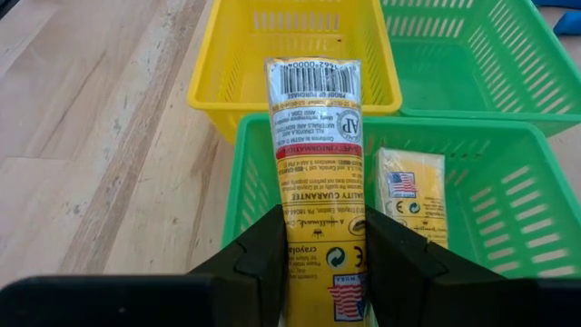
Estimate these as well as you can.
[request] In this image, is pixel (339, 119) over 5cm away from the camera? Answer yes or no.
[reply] Yes
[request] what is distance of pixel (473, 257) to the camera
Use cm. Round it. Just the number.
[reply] 17
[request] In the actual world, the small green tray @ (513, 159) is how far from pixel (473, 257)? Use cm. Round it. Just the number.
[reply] 6
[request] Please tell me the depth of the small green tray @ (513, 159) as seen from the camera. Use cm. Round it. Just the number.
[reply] 15
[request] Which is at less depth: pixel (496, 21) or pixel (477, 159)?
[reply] pixel (477, 159)
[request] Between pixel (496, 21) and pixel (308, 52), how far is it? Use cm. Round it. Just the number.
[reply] 15
